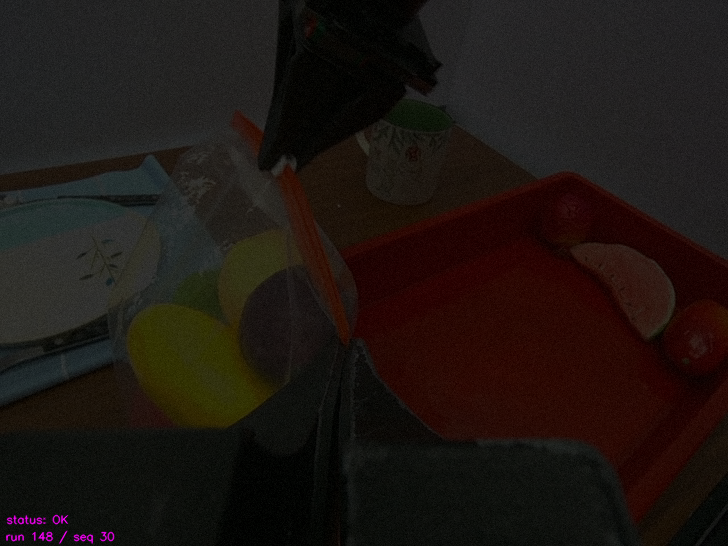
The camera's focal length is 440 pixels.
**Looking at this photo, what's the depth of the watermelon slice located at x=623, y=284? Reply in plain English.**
Maybe 51.2cm.

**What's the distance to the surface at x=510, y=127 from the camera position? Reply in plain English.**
It's roughly 82.1cm from the lens.

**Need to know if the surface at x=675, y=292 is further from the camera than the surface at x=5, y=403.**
yes

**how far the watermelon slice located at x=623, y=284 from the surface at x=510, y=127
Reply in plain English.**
The distance is about 42.3cm.

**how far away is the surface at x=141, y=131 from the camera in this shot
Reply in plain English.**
Approximately 62.1cm.

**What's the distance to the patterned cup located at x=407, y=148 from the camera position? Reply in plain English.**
The patterned cup located at x=407, y=148 sits about 55.5cm away.

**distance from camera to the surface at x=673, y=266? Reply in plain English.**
51.1cm, roughly.

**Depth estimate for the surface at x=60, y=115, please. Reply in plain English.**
I'd estimate 55.5cm.

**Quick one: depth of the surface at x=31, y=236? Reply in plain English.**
The depth is 45.7cm.

